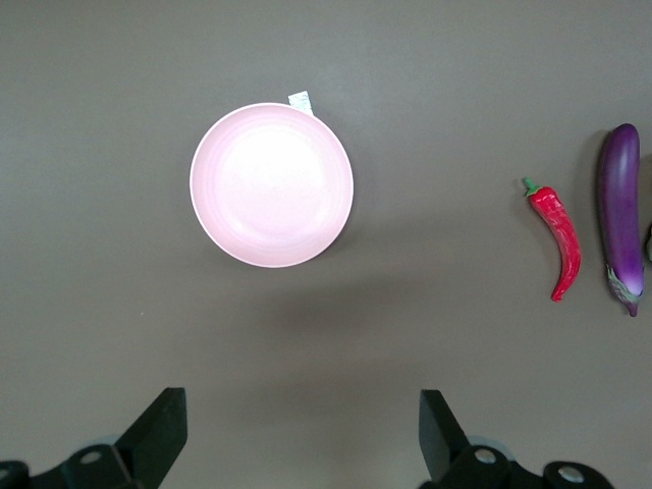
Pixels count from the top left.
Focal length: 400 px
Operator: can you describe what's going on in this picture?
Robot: a pink round dish sits on a plain grey surface, with a small white tag poking out from behind it. over on the right there's a red chili pepper and a purple eggplant, plus a bit of something cut off at the edge. two black gripper fingers reach in from the bottom.
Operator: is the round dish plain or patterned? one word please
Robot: plain
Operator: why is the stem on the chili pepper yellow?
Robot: the chili pepper's stem is actually green, not yellow.
Operator: Is the small white label at pixel [299, 99] less than 20 cm from the camera? Answer yes or no.
Robot: no
